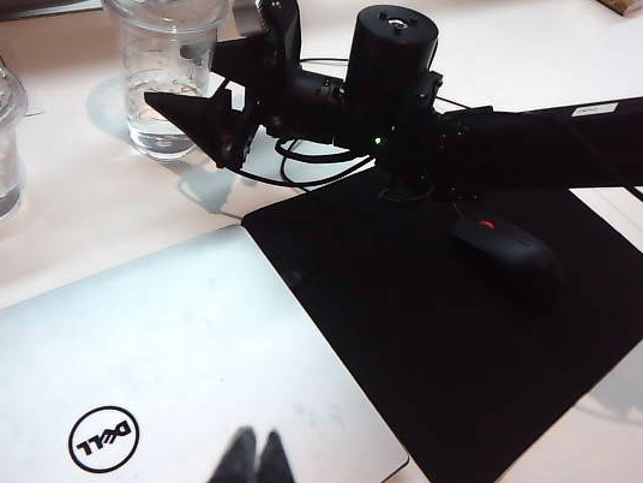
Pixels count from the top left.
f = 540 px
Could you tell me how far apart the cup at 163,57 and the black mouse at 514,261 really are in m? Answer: Approximately 0.345m.
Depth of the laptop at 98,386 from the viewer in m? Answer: Approximately 0.352m.
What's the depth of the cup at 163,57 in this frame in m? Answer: Approximately 0.423m.
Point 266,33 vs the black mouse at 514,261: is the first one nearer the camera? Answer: Yes.
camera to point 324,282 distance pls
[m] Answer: Approximately 0.461m.
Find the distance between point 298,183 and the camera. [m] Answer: Approximately 0.534m.
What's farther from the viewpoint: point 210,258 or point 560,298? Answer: Point 560,298.
